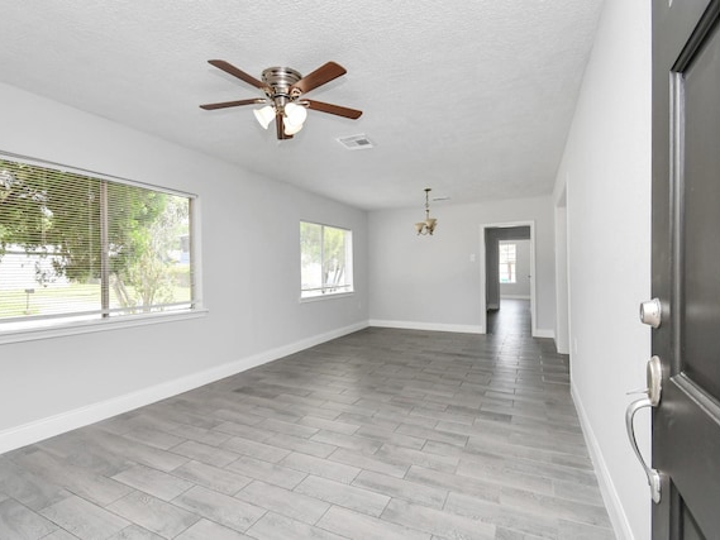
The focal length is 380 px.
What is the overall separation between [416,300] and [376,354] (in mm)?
2552

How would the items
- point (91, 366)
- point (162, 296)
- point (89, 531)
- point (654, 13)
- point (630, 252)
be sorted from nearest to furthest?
point (654, 13)
point (630, 252)
point (89, 531)
point (91, 366)
point (162, 296)

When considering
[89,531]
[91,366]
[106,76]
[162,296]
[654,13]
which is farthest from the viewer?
[162,296]

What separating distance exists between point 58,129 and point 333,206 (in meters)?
4.29

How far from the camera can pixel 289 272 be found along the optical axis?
5.46 m

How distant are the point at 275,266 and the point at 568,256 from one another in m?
3.49

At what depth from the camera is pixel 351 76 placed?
8.21 feet

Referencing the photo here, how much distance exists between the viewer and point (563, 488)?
6.99 ft

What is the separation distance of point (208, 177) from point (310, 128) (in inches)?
57.3

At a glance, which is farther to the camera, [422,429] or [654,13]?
[422,429]

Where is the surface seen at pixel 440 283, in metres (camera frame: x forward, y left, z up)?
(7.46, -1.58, -0.27)

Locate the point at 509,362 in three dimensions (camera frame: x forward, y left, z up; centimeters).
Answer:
(492, -192, -119)

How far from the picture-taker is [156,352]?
3.55 m

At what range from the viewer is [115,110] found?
2981 millimetres

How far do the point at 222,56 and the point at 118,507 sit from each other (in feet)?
8.48

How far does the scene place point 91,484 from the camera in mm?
2131

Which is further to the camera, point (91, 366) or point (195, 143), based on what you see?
point (195, 143)

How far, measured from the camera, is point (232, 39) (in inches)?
82.7

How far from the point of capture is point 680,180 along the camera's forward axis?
68 cm

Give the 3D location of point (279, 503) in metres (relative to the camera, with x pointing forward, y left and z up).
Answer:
(1.99, 0.43, -1.24)

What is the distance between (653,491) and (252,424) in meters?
2.75

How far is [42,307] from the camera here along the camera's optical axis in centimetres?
281

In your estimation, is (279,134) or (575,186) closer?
(279,134)
